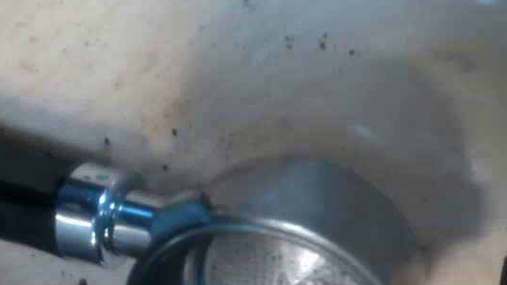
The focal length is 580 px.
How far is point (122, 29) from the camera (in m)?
0.140
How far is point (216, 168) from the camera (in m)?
0.148
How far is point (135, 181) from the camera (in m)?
0.148
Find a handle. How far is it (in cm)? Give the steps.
Pixel: (17, 179)
Edges: (9, 240), (24, 148)
Apparent span = √((24 - 9)² + (240 - 148)²) = 93 px
Real span ≈ 2.4 cm
Depth = focal length · real span / apparent span = 580 · 2.4 / 93 = 15.0 cm
